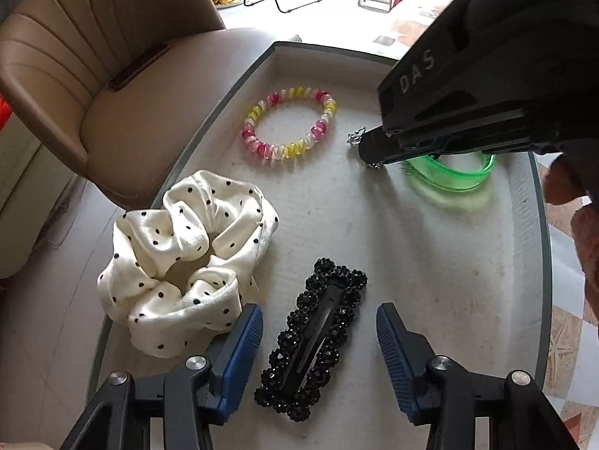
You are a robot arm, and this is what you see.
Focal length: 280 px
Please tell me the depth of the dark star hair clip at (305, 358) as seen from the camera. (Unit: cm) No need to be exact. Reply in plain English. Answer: It's about 12 cm away.
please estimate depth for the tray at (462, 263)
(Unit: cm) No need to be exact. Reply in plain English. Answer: The tray at (462, 263) sits about 14 cm away.
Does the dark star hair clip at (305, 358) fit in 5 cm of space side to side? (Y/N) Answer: Y
